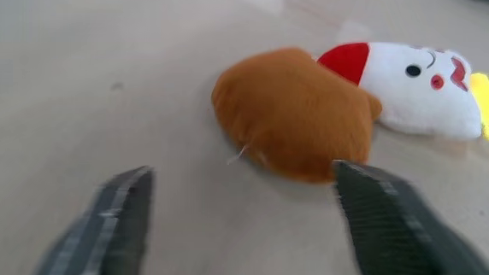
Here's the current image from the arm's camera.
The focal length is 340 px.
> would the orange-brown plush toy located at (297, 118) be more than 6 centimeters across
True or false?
true
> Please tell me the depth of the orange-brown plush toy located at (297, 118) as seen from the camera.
0.170 meters
